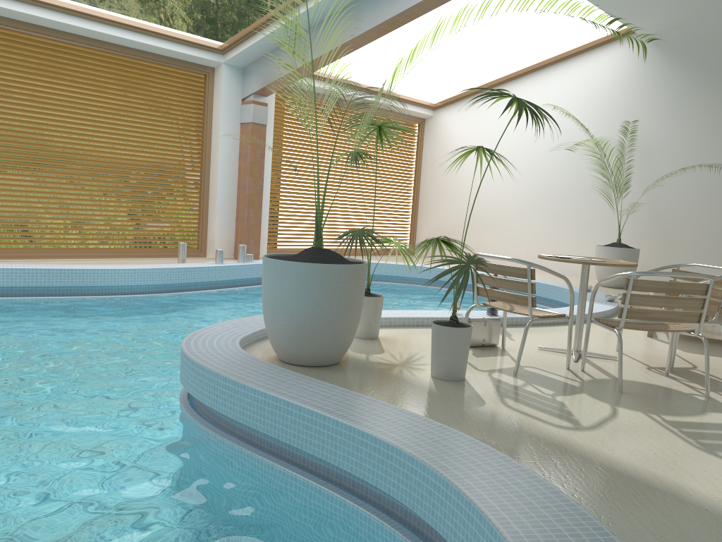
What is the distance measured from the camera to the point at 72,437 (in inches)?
123

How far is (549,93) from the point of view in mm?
11665

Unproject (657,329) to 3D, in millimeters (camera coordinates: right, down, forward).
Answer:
(1851, 368, 3904)

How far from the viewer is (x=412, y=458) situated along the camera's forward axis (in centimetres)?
233

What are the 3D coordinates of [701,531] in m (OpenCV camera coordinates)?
(1.13, 0.86, 2.07)

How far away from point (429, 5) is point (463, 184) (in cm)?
579

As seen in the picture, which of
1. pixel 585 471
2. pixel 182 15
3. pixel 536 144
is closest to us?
pixel 585 471

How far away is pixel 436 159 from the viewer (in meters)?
13.5

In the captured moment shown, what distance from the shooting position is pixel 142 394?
3.86 metres

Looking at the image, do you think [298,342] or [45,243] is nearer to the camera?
[298,342]

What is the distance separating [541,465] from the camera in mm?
2527

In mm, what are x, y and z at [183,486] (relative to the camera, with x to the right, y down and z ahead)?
(-761, 925, 2684)

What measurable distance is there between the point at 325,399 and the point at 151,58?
7.75 meters

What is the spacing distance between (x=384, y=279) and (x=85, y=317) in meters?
5.60

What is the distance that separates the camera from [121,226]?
30.7ft

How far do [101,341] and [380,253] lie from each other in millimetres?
8481

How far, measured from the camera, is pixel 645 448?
2804mm

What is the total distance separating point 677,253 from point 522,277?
24.3ft

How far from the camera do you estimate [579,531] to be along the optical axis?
1847 millimetres

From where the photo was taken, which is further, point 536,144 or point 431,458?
point 536,144

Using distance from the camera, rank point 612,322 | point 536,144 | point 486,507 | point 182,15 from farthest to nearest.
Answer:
point 182,15 → point 536,144 → point 612,322 → point 486,507

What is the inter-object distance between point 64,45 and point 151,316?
4567 millimetres
